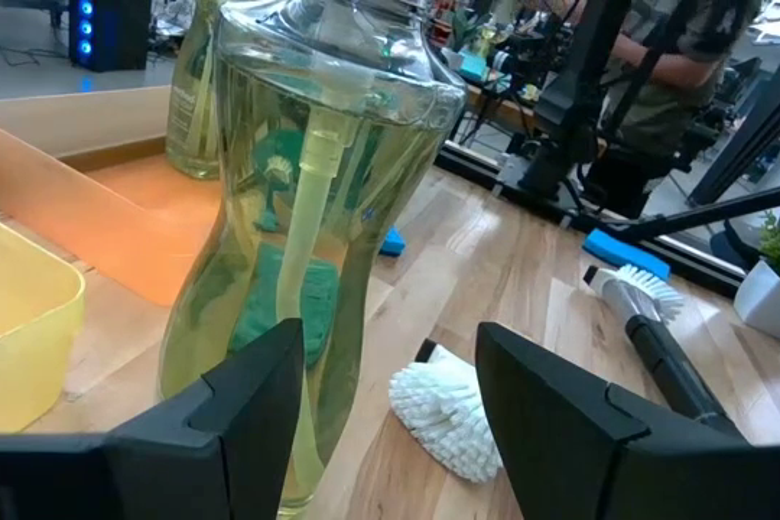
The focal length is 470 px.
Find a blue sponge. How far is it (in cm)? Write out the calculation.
Location: (618, 253)
Edges: (587, 238), (668, 276)
Apparent span = √((668 − 587)² + (276 − 238)²) = 89 px
Physical span ≈ 11.8 cm
Depth = focal length × physical span ÷ apparent span = 470 × 11.8 ÷ 89 = 62.3 cm
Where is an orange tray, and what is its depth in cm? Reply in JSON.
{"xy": [85, 182], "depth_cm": 27.6}
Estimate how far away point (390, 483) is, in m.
0.24
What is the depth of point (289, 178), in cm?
10.9
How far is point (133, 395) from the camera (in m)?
0.24
